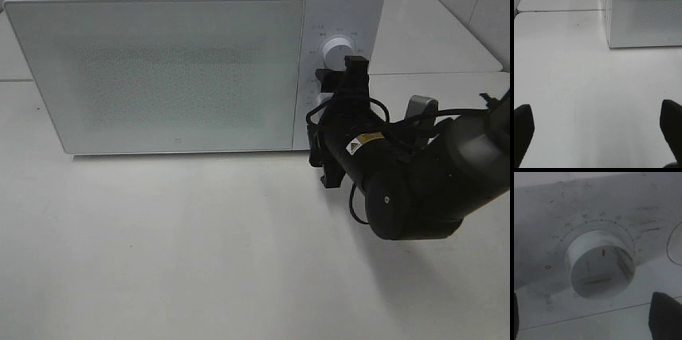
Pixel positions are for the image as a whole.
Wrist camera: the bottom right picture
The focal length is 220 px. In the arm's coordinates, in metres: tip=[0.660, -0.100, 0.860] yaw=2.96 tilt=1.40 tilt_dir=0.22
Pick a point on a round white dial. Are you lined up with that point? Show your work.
Round white dial: at (599, 264)
Where the gripper would land if lowered vertically: (600, 305)
Error right in the image ≈ -0.010 m
Error up in the image ≈ 0.023 m
Image right, in the arm's axes = (cos(yaw), sin(yaw)) = (cos(2.96), sin(2.96)) = (-0.984, 0.181)
Image up, in the arm's axes = (-sin(yaw), cos(yaw)) = (-0.181, -0.984)
Move = error right × image right + error up × image up = -0.010 × (-0.984, 0.181) + 0.023 × (-0.181, -0.984) = (0.006, -0.024) m
Goal = tip + move = (0.660, -0.100) + (0.006, -0.024) = (0.666, -0.124) m
Distance to move = √(0.006² + (-0.024)²) = 0.025 m
Lined up (within 0.02 m)? 0.025 ≥ 0.02, so no
